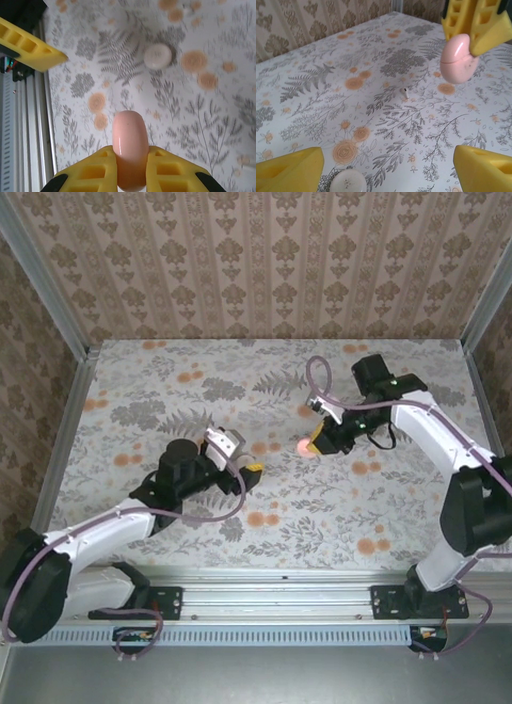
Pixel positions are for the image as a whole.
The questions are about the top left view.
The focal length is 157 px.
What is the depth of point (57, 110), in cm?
34.6
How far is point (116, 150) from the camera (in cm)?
8.2
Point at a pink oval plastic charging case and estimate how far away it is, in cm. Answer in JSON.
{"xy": [128, 138], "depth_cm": 8.2}
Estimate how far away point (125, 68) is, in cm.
31.1
